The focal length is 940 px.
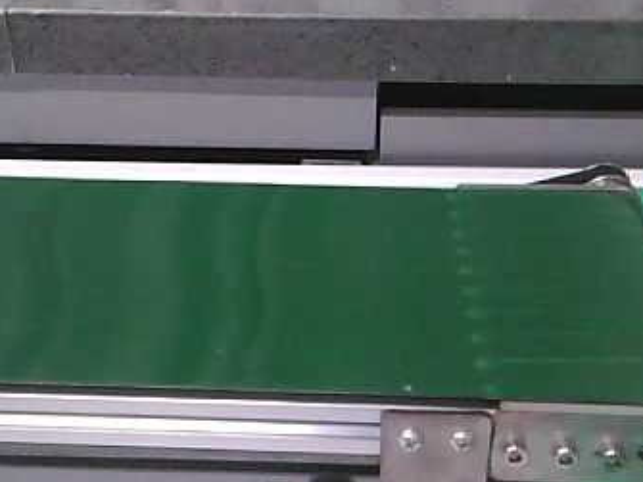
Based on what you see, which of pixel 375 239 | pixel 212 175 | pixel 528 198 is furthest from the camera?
pixel 212 175

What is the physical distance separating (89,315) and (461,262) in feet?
0.458

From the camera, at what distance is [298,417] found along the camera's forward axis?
28.9 cm

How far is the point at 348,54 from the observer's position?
0.562 metres

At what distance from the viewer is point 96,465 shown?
0.360m

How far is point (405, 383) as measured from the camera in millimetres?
293

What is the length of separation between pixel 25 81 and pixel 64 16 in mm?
57

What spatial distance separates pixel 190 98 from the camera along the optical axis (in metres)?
0.593

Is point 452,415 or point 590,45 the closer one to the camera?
point 452,415

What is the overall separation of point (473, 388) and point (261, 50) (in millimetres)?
325

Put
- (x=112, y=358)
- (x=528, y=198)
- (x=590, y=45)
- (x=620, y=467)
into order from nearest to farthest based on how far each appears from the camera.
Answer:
(x=620, y=467) < (x=112, y=358) < (x=528, y=198) < (x=590, y=45)

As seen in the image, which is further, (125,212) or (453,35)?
(453,35)

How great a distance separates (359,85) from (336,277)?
10.18 inches

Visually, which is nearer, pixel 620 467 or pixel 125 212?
pixel 620 467

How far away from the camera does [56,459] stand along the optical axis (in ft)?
1.174

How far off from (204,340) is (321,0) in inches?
12.78

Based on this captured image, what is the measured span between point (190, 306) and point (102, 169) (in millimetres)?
288

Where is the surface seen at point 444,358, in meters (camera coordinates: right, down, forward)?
(0.040, 0.038, 0.305)

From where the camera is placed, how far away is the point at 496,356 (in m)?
0.306

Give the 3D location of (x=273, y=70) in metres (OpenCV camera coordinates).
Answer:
(-0.029, -0.101, 0.569)

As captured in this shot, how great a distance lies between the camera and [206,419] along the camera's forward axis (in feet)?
0.953

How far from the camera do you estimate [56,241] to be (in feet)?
1.224

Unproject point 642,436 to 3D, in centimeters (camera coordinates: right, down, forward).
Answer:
(9.5, 5.8, 28.1)
